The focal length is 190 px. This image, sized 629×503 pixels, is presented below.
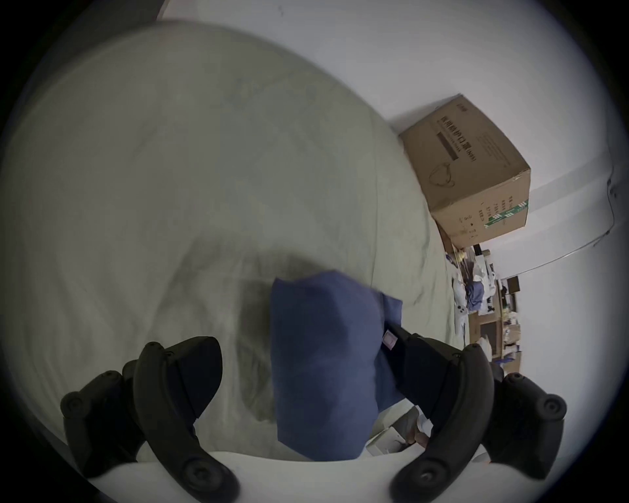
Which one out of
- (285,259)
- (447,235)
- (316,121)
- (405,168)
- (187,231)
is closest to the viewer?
(187,231)

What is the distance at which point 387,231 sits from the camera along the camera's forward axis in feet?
1.114

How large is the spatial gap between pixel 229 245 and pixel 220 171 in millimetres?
82

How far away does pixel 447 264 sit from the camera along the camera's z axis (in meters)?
0.619

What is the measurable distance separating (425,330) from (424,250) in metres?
0.218

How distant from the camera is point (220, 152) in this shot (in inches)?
6.75

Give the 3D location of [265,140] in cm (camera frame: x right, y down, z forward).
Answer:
(-6.7, -15.1, 21.7)

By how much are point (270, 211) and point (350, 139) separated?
12.54 inches

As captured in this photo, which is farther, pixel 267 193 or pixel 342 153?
pixel 342 153

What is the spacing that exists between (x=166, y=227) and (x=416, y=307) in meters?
0.418

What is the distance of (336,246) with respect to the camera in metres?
0.237

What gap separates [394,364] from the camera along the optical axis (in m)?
0.186

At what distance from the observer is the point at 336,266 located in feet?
0.742

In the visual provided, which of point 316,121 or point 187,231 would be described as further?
point 316,121

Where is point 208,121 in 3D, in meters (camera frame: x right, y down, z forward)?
(-0.133, -0.163, 0.169)

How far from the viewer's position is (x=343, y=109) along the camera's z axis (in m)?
0.448

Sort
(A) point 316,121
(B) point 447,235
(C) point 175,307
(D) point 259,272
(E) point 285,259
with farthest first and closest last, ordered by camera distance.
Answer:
(B) point 447,235, (A) point 316,121, (E) point 285,259, (D) point 259,272, (C) point 175,307

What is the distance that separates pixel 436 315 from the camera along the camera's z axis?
16.23 inches

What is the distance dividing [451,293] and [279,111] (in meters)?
0.755

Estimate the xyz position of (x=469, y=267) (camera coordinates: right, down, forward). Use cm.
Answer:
(93.7, 9.1, 86.9)

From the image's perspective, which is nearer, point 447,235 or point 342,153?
point 342,153

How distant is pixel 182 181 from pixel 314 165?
7.43 inches

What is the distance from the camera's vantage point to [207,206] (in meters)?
0.149
